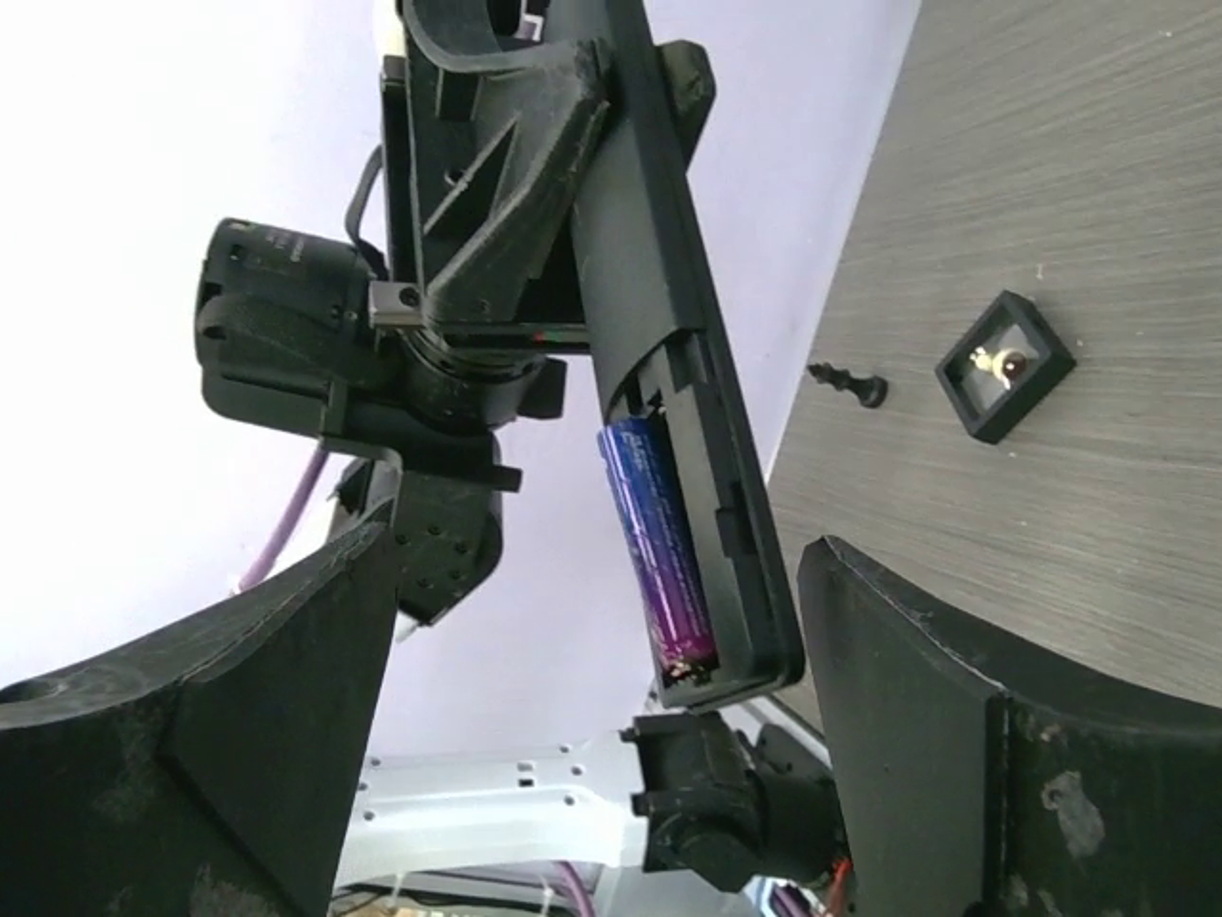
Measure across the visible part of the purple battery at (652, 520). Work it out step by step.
Physical size: about 4.4 cm
Endpoints: (624, 419), (695, 673)
Apparent size = sqrt((695 - 624)^2 + (673 - 419)^2) = 264 px
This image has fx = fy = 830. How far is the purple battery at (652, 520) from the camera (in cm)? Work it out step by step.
Depth = focal length * physical size / apparent size = 830 * 4.4 / 264 = 13.8 cm
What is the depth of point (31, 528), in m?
0.657
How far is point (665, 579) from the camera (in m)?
0.134
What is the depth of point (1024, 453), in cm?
48.6
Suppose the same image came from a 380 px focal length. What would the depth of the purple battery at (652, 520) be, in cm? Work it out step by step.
Depth = focal length * physical size / apparent size = 380 * 4.4 / 264 = 6.3 cm
